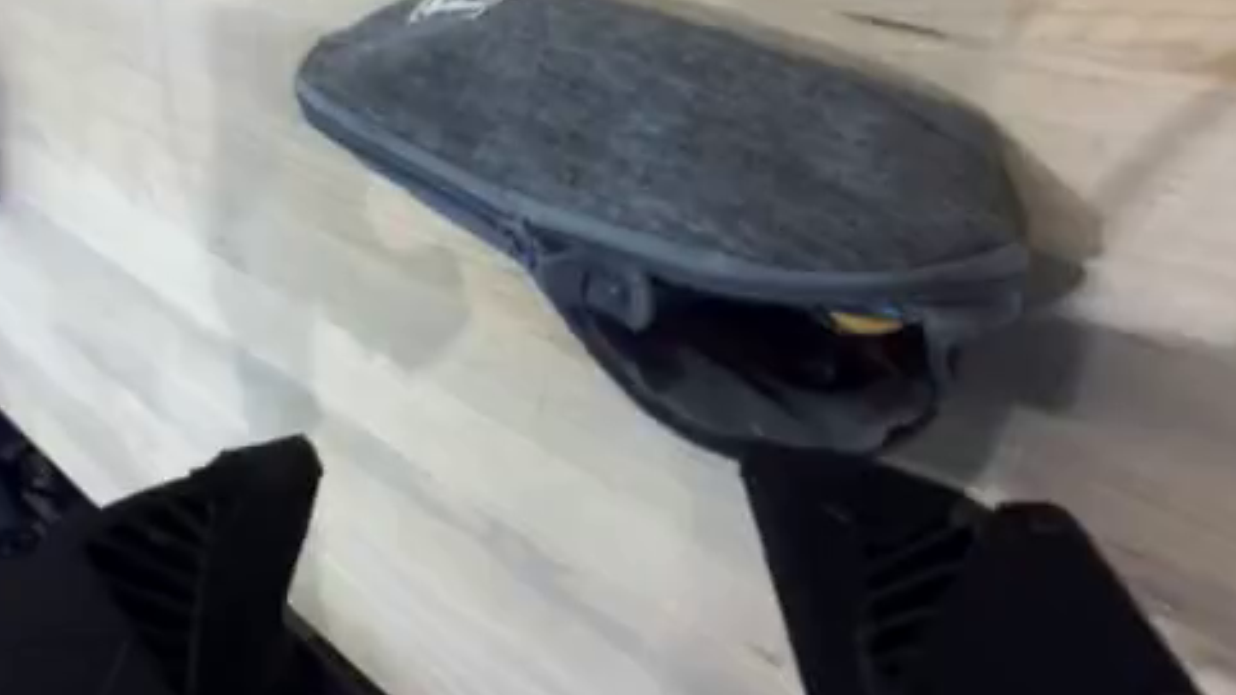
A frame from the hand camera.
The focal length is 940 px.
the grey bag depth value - 21.4 cm
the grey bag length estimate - 20.5 cm
